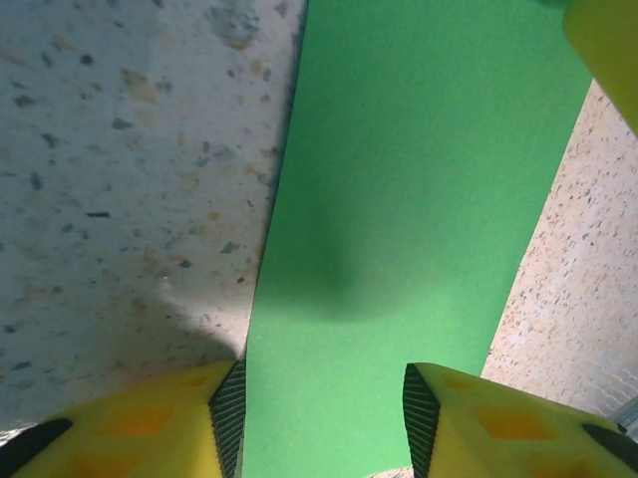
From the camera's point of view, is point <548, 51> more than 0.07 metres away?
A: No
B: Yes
B
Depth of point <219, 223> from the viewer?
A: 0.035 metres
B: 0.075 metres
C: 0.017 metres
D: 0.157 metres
B
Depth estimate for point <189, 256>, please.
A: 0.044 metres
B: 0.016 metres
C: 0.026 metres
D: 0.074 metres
D
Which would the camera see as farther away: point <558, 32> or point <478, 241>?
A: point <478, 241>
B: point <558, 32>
A
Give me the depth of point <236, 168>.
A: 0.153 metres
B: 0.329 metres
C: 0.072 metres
C
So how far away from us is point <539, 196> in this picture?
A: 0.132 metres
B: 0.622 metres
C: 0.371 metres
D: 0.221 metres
A
